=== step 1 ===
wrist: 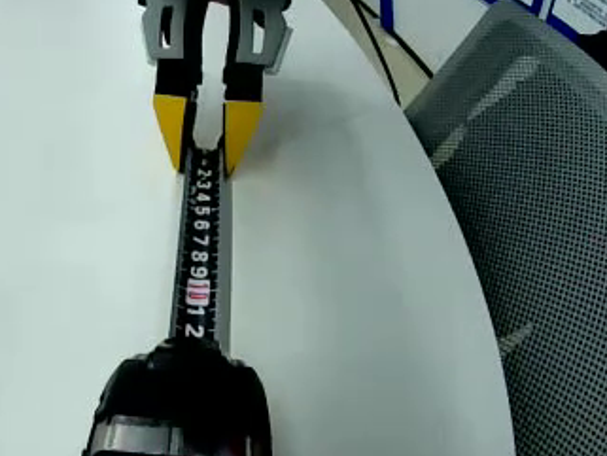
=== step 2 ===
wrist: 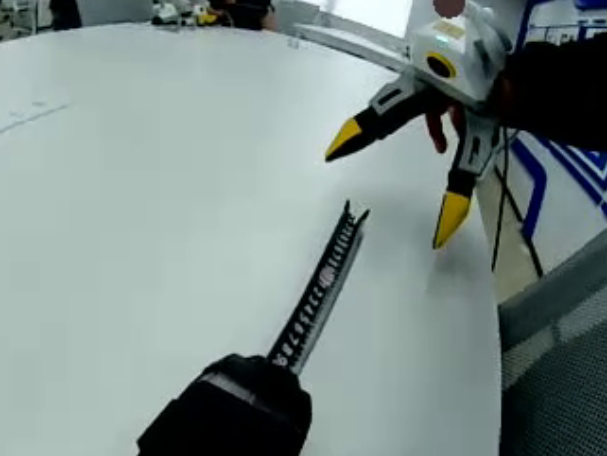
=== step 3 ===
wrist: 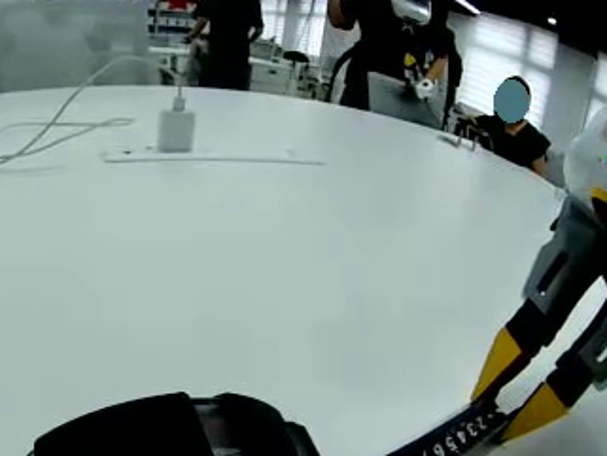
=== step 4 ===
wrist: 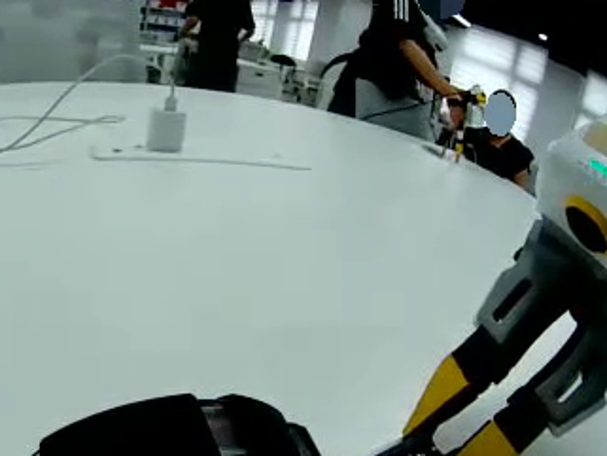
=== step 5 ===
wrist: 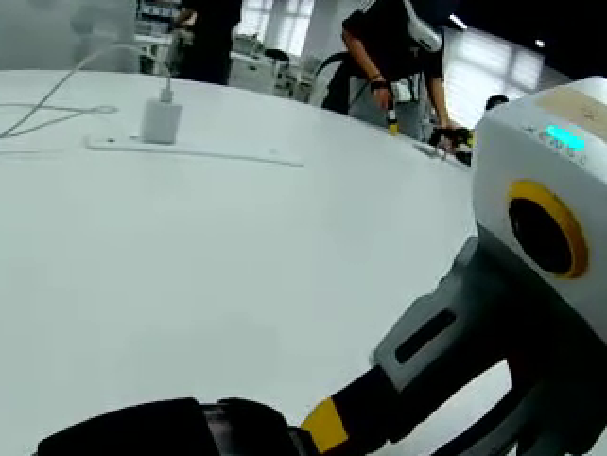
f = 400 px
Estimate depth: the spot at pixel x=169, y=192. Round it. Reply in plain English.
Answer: Roughly 14 in from the viewpoint.
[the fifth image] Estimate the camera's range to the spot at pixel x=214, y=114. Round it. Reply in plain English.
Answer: It's roughly 29 in from the lens.
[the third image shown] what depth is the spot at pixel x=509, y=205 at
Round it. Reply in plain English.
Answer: 31 in.
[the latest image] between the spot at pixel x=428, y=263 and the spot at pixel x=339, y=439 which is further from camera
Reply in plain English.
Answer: It would be the spot at pixel x=428, y=263.
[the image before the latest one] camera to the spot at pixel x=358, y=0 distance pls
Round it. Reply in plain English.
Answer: The depth is 223 in.
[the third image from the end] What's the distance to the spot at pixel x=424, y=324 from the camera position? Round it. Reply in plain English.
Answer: Somewhere near 11 in.
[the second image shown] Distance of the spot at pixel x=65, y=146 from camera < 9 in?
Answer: no
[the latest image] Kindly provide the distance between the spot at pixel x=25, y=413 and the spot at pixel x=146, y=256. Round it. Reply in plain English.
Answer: That's roughly 6 in.
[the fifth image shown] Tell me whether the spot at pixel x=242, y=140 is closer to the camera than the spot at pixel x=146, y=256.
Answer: no
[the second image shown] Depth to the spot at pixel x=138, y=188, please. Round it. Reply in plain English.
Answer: Roughly 14 in from the viewpoint.
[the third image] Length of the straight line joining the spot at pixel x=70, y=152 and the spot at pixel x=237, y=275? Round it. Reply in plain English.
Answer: Around 12 in, point to point.
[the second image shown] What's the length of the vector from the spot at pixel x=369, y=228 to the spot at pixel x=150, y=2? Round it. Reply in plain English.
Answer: 59 in or so.
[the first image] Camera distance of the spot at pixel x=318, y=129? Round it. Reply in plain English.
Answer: It's 12 in away.
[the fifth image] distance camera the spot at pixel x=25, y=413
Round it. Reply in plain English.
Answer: 5 in.
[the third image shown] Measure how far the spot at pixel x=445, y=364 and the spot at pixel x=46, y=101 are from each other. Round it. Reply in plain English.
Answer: It's about 33 in.
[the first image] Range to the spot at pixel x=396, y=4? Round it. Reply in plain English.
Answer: Close to 98 in.
